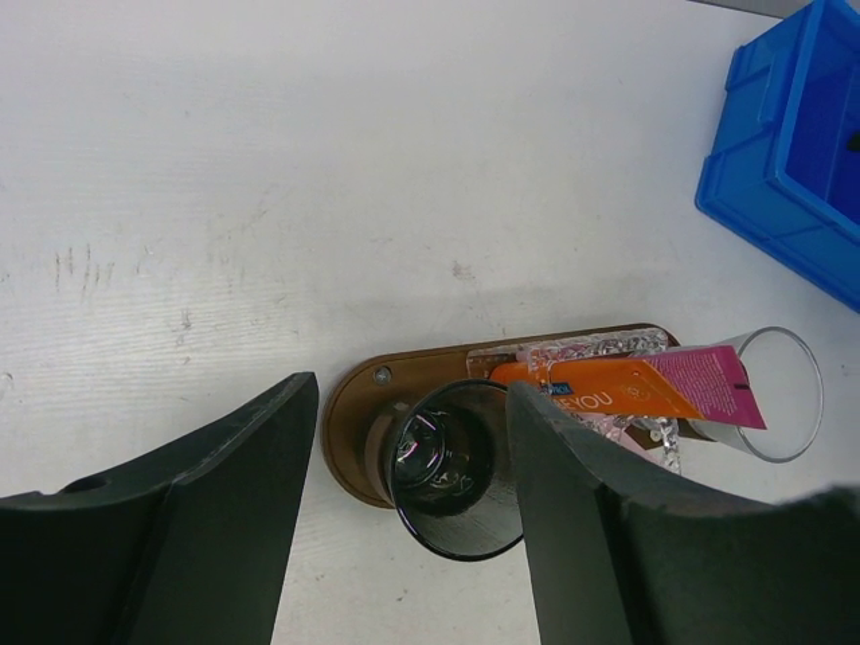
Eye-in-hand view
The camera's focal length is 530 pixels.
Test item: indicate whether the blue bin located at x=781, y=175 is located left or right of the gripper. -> From what I can see, right.
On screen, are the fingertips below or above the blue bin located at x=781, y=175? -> The fingertips appear below the blue bin located at x=781, y=175 in the picture.
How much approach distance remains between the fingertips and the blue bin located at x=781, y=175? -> The blue bin located at x=781, y=175: 27.9 cm.
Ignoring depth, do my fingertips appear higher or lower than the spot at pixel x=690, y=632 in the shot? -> The fingertips are higher in the shot.
